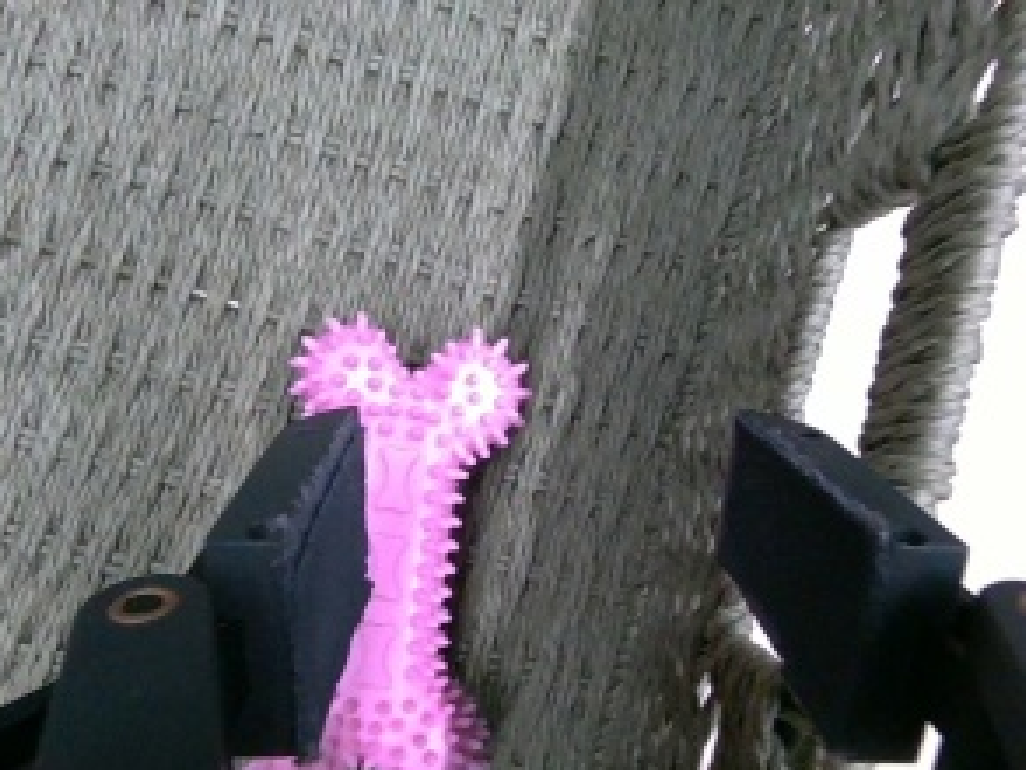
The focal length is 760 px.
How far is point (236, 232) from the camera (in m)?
0.209
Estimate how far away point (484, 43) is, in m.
0.217
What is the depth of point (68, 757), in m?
0.051
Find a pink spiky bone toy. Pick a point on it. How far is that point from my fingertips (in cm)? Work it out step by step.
Where the fingertips would meet: pixel (548, 463), depth: about 11.2 cm
Pink spiky bone toy: pixel (414, 579), depth: about 17.9 cm
Forward = object depth - fingertip depth = 17.9 - 11.2 = 6.7 cm
Right of the fingertips: about -2.5 cm
Down from the fingertips: about 3.1 cm
Straight-line distance = sqrt(forward^2 + right^2 + down^2) = sqrt(6.7^2 + (-2.5)^2 + 3.1^2) = 7.8 cm
